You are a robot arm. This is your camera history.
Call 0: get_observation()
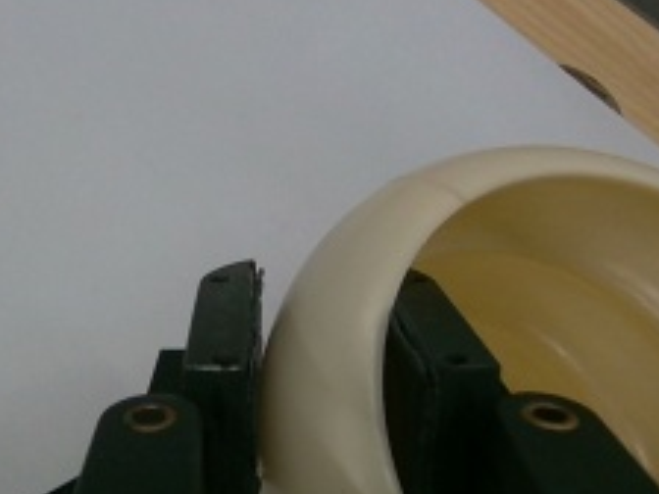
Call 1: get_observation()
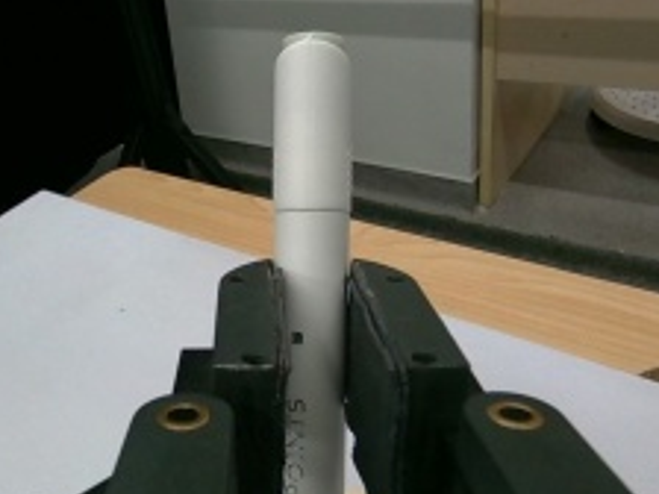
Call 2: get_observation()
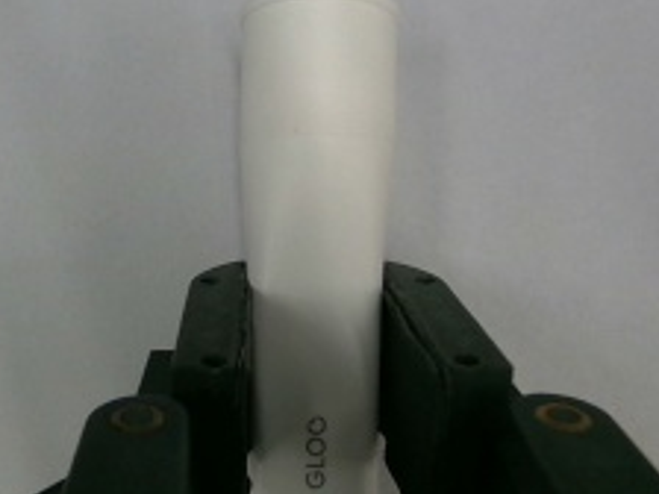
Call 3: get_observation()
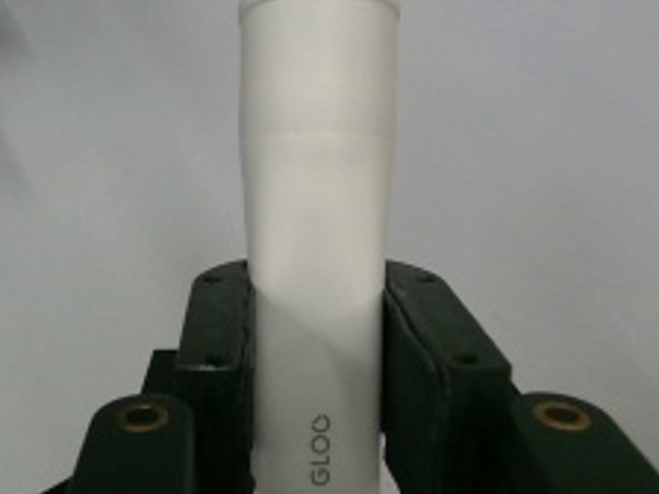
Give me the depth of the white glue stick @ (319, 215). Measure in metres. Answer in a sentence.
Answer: It's roughly 0.089 meters from the lens.
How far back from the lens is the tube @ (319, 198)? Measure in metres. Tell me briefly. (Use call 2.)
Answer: About 0.086 meters from the camera.
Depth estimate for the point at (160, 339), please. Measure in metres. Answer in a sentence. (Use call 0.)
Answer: The depth is 0.179 meters.
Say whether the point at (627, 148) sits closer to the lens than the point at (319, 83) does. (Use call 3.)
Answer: nope
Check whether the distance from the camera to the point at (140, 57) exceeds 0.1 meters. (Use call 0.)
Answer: yep
